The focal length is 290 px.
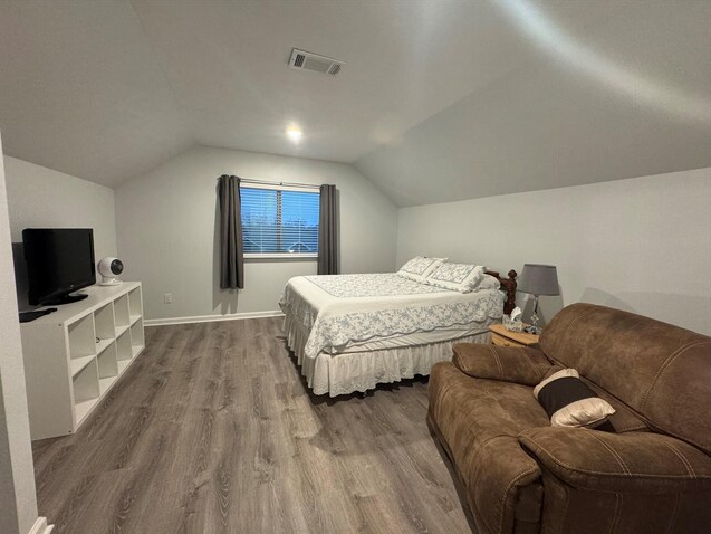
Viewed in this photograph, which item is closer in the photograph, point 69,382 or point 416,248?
point 69,382

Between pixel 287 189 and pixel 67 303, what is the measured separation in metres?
2.84

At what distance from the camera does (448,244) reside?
3.93 m

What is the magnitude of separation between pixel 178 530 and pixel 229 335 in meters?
2.45

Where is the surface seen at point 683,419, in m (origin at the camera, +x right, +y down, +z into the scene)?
(1.22, 0.57, 1.10)

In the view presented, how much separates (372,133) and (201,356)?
9.77 ft

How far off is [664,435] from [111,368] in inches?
138

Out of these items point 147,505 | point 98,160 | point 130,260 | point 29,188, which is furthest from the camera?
point 130,260

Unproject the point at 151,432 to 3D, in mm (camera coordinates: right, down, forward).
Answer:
(-1311, 1063, 1880)

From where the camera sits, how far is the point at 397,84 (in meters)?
2.18

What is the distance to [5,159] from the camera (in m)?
1.92

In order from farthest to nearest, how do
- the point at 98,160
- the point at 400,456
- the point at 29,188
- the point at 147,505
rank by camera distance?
the point at 98,160 > the point at 29,188 > the point at 400,456 > the point at 147,505

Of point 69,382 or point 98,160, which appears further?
point 98,160

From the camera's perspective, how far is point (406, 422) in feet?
6.71

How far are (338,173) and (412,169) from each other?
4.34ft

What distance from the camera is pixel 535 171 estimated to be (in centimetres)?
259

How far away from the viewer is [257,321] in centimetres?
419

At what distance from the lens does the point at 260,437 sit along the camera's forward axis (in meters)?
1.87

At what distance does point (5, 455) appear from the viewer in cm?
107

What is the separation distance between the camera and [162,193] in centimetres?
376

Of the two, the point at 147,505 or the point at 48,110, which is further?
the point at 48,110

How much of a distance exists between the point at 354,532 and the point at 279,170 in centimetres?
408

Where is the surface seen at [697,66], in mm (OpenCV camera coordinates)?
(1607, -943, 1384)
